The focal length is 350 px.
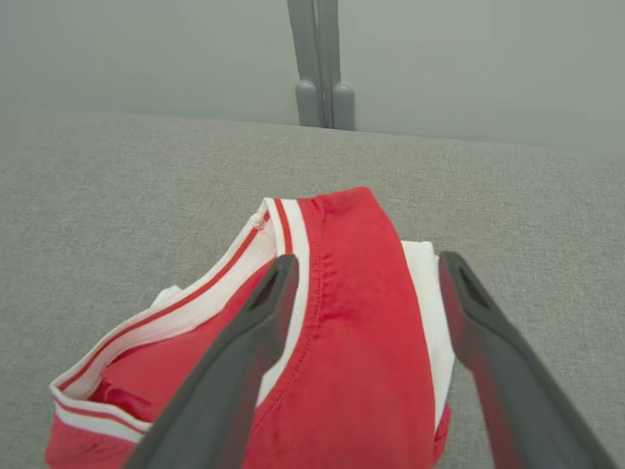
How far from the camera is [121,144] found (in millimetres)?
391

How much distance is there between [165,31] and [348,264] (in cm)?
62.8

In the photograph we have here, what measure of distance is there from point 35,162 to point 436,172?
40.9cm

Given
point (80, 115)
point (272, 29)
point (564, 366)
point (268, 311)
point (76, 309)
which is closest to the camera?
point (268, 311)

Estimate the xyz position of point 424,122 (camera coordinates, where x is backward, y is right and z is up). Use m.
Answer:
(-0.651, 0.216, 0.215)

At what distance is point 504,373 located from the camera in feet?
0.215

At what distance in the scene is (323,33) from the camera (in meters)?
0.556

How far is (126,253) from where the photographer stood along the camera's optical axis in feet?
1.002

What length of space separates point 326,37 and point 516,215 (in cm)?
43.0

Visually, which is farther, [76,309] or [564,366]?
[76,309]

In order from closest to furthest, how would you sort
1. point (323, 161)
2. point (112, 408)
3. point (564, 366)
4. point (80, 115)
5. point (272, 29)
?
point (112, 408)
point (564, 366)
point (323, 161)
point (80, 115)
point (272, 29)

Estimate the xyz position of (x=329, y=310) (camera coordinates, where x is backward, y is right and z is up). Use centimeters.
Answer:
(-17.1, 0.9, -3.7)

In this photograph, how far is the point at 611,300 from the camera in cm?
24.9

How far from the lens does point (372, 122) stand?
680mm

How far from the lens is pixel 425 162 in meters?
0.347

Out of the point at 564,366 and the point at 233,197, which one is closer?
the point at 564,366

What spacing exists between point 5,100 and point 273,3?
2.386ft

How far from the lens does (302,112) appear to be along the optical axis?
27.00 inches

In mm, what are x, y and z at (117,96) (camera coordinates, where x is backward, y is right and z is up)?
(-769, -404, 288)

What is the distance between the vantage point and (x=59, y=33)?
668 millimetres

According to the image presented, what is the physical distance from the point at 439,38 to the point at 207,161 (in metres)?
0.406

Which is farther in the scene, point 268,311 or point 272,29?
point 272,29
